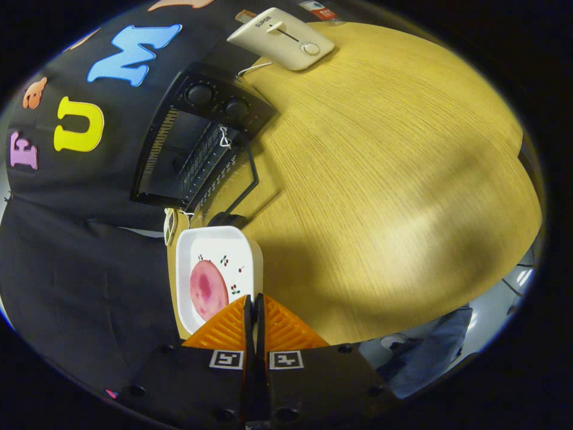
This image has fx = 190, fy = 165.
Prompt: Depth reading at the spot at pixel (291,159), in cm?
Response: 26.9 centimetres

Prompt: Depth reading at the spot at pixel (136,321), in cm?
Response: 44.6 centimetres

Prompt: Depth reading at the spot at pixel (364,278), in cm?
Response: 17.7 centimetres

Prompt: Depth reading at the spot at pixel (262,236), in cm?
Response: 28.9 centimetres

